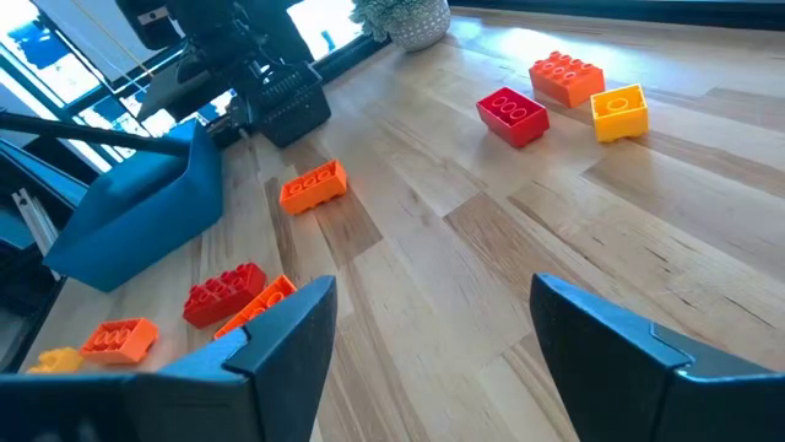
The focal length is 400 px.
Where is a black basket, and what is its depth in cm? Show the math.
Position in the image: (290, 118)
Edge pixels: (256, 128), (320, 87)
Size in the image = √((320 − 256)² + (128 − 87)²) = 76 px
Actual size ≈ 9.8 cm
Distance = focal length × actual size ÷ size in the image = 400 × 9.8 ÷ 76 = 51.6 cm
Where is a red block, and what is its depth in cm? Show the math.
Position in the image: (218, 298)
Edge pixels: (183, 314), (265, 276)
Size in the image = √((265 − 183)² + (314 − 276)²) = 90 px
Actual size ≈ 7.1 cm
Distance = focal length × actual size ÷ size in the image = 400 × 7.1 ÷ 90 = 31.6 cm
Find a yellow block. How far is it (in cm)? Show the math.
Position in the image: (620, 109)
Edge pixels: (615, 89), (624, 135)
Size in the image = √((624 − 615)² + (135 − 89)²) = 47 px
Actual size ≈ 3.4 cm
Distance = focal length × actual size ÷ size in the image = 400 × 3.4 ÷ 47 = 28.9 cm
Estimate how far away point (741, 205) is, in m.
0.208
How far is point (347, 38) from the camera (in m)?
0.695
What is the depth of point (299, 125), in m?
0.530
